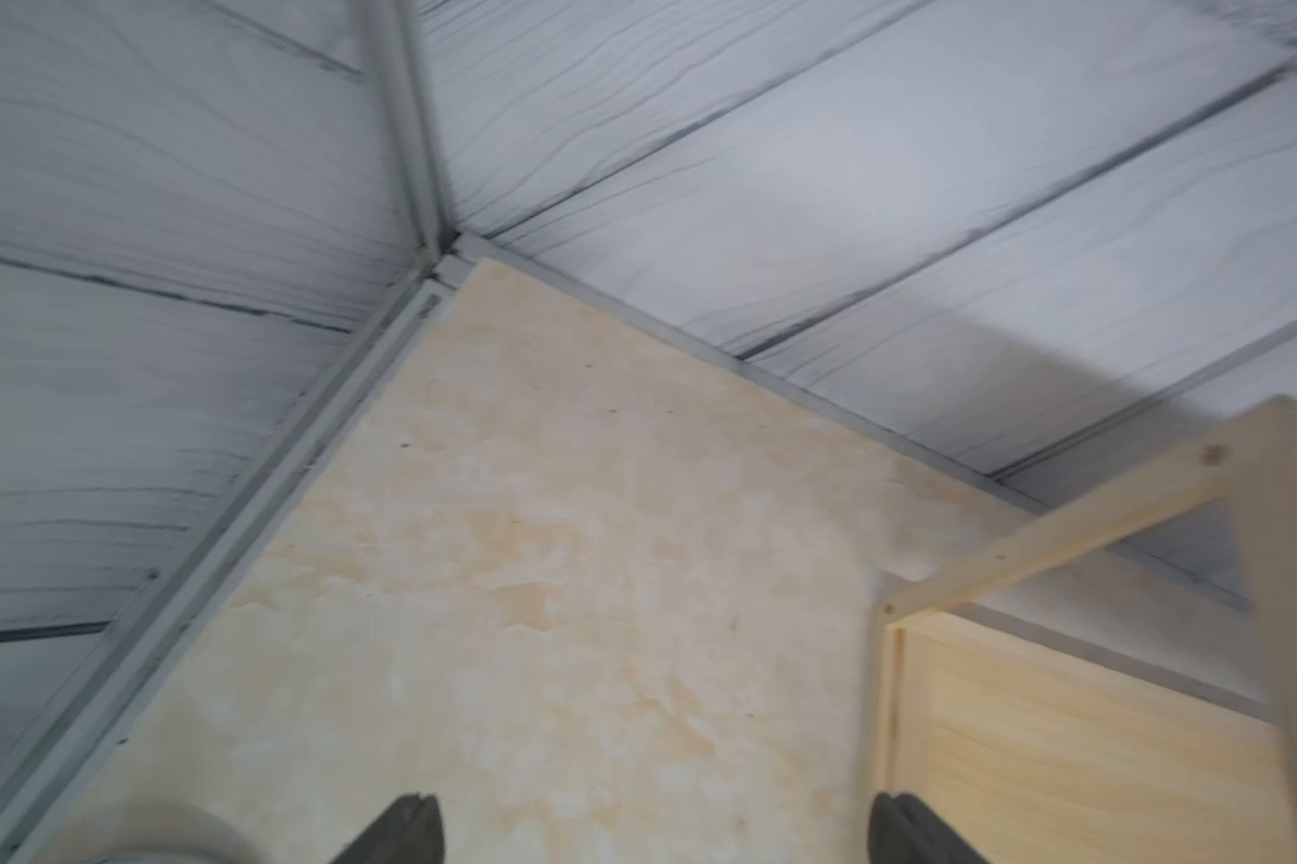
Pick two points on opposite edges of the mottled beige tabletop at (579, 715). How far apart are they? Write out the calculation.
Actual span: about 37.6 cm
Endpoints: (254, 563), (850, 843)
Apparent span = sqrt((850 - 254)^2 + (843 - 563)^2) = 658 px
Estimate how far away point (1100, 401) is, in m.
0.342
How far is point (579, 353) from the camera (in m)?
0.406
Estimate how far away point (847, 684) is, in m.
0.341
